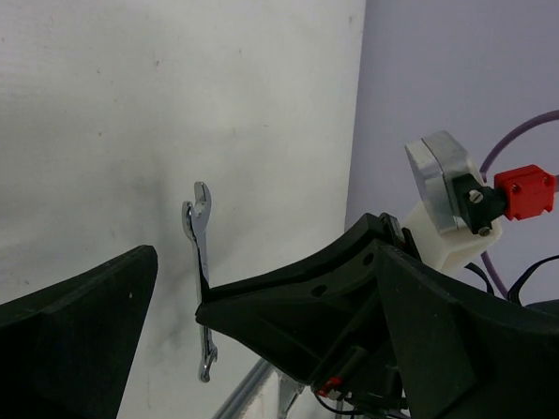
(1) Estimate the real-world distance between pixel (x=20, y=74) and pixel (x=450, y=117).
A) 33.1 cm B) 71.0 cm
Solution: B) 71.0 cm
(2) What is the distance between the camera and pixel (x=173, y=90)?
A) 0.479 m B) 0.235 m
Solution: B) 0.235 m
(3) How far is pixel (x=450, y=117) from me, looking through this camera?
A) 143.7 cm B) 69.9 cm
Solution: B) 69.9 cm
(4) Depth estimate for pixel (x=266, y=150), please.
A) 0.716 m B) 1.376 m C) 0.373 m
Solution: C) 0.373 m
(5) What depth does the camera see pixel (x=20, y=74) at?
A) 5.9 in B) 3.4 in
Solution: A) 5.9 in
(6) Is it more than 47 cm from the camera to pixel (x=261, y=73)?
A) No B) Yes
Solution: A) No
